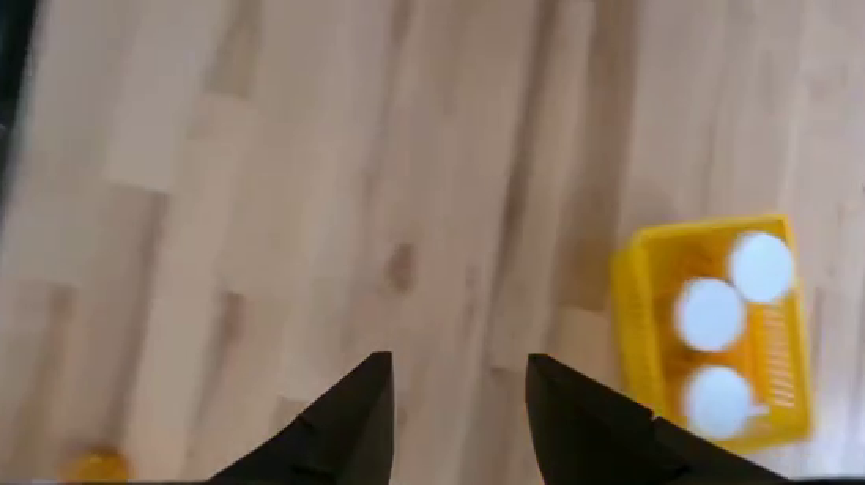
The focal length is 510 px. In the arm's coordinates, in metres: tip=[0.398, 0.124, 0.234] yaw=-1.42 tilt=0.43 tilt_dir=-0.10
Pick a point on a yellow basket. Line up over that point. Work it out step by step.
Yellow basket: at (678, 252)
Going straight down, the gripper lands at: (392, 333)
Error right in the picture ~ 0.180 m
Error up in the picture ~ 0.054 m
Picture right, in the arm's axes = (cos(yaw), sin(yaw)) = (cos(-1.42), sin(-1.42)) = (0.150, -0.989)
Picture up, in the arm's axes = (-sin(yaw), cos(yaw)) = (0.989, 0.150)
Move = error right * picture right + error up * picture up = 0.180 * (0.150, -0.989) + 0.054 * (0.989, 0.150) = (0.080, -0.170) m
Target = tip + move = (0.398, 0.124) + (0.080, -0.170) = (0.478, -0.046) m
Length of the move = sqrt(0.080**2 + (-0.170)**2) = 0.188 m
Lined up before the move (within 0.02 m)? 0.188 >= 0.02, so no
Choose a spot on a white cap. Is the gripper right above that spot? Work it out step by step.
White cap: at (761, 262)
Going straight down, the gripper lands at: (392, 333)
Error right in the picture ~ 0.227 m
Error up in the picture ~ 0.046 m
Picture right, in the arm's axes = (cos(yaw), sin(yaw)) = (cos(-1.42), sin(-1.42)) = (0.150, -0.989)
Picture up, in the arm's axes = (-sin(yaw), cos(yaw)) = (0.989, 0.150)
Move = error right * picture right + error up * picture up = 0.227 * (0.150, -0.989) + 0.046 * (0.989, 0.150) = (0.080, -0.218) m
Target = tip + move = (0.398, 0.124) + (0.080, -0.218) = (0.478, -0.094) m
Length of the move = sqrt(0.080**2 + (-0.218)**2) = 0.232 m
Lined up (within 0.02 m)? 0.232 >= 0.02, so no
